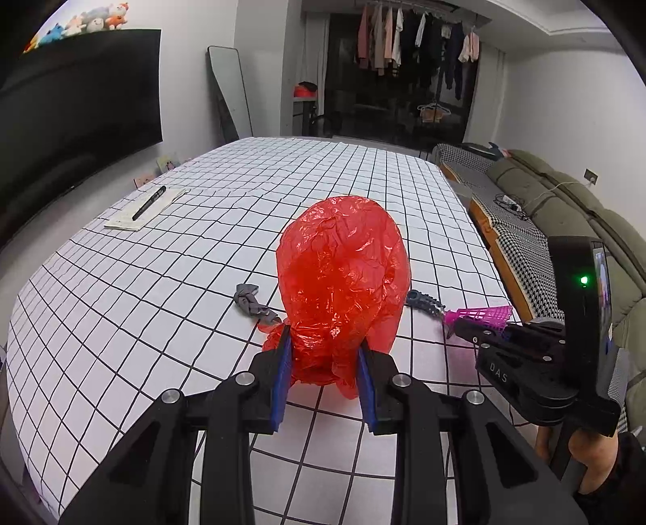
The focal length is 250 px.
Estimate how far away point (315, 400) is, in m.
0.184
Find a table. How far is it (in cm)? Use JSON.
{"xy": [160, 282], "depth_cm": 26.7}
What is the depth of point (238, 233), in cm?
36.0
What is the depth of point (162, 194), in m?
0.469
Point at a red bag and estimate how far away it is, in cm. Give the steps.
Location: (342, 278)
Endpoints: (284, 305), (408, 289)
Apparent size = √((408 - 284)² + (305 - 289)²) = 125 px
Real size ≈ 6.0 cm
Distance = focal length × real size / apparent size = 250 × 6.0 / 125 = 12.0 cm
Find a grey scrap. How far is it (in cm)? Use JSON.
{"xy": [250, 301], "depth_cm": 24.6}
